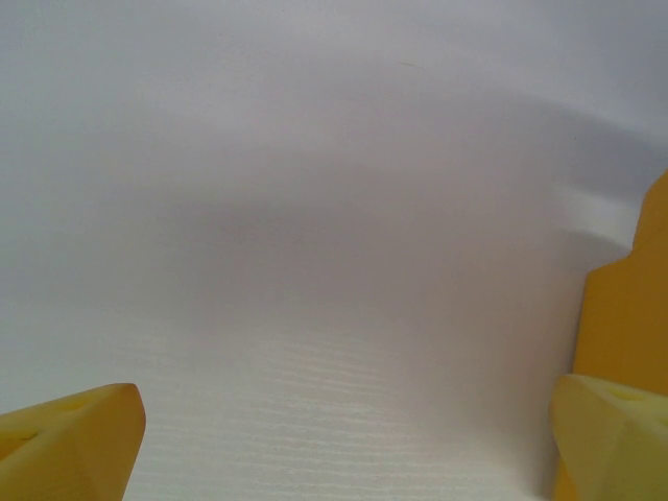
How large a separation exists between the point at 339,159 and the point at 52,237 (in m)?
0.159

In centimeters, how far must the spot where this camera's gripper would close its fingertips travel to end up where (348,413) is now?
12.9

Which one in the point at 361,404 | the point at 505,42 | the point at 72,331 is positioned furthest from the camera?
the point at 505,42

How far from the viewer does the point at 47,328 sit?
0.186 m

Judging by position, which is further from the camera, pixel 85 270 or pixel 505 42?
pixel 505 42

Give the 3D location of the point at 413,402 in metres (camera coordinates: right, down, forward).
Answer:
(0.046, 0.083, 0.223)

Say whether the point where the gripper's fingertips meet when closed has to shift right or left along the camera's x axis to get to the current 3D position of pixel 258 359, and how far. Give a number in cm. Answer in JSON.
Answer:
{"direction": "left", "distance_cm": 3.9}

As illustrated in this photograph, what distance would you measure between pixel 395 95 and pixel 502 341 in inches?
6.86

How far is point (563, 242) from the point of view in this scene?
282 mm

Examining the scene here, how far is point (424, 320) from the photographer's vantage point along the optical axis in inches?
9.37

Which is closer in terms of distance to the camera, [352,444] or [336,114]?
[352,444]

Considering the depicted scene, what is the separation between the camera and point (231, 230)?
22.2cm

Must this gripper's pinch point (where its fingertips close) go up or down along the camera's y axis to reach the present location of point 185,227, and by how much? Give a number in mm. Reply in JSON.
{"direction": "up", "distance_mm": 47}

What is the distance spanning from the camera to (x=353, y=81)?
0.270m

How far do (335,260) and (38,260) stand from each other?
0.484 feet

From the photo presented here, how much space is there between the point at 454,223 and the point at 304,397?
0.141m

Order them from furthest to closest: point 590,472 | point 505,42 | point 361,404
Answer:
point 505,42 > point 361,404 > point 590,472

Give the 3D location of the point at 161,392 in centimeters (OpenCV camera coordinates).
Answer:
(-8.0, 6.7, 19.1)

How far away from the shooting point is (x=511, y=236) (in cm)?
27.1

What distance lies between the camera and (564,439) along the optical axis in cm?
8.9

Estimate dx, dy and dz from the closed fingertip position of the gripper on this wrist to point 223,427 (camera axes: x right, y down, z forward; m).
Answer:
(-0.053, 0.050, 0.101)

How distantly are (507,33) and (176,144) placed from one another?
27.2cm

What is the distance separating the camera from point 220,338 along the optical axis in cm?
20.5

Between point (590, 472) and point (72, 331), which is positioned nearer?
point (590, 472)

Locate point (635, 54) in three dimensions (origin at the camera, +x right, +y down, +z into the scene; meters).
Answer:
(0.271, -0.174, 0.361)

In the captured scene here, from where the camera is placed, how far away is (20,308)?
7.28 inches
